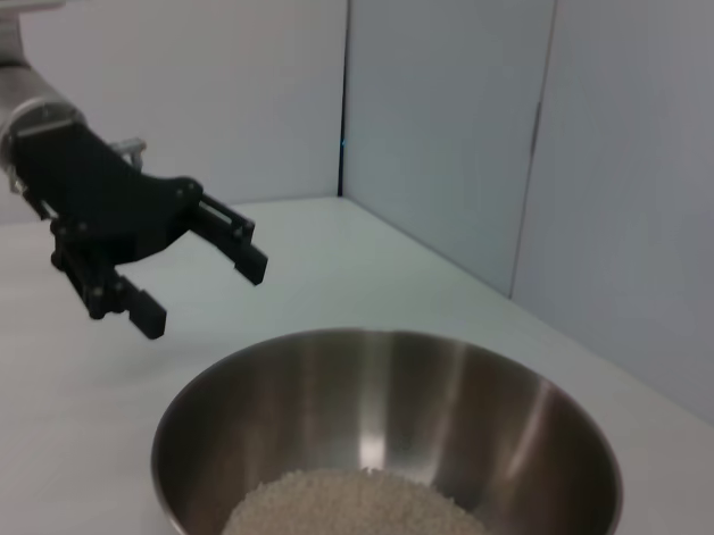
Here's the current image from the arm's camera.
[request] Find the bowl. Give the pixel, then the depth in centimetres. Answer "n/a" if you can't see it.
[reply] (506, 437), 39.4 cm
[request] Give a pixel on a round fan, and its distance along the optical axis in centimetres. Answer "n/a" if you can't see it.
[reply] n/a
